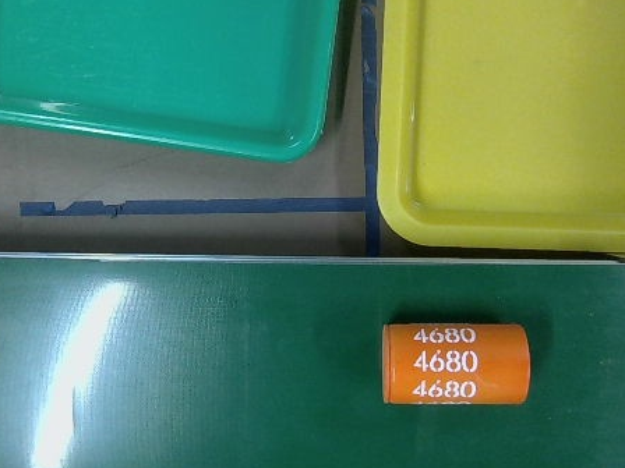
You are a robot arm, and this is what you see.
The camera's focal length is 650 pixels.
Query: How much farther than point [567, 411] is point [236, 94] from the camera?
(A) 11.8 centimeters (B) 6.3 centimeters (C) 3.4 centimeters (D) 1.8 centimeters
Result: B
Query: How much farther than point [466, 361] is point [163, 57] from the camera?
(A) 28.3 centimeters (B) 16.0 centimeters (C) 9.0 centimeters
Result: C
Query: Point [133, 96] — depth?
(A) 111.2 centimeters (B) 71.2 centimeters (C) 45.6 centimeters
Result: C
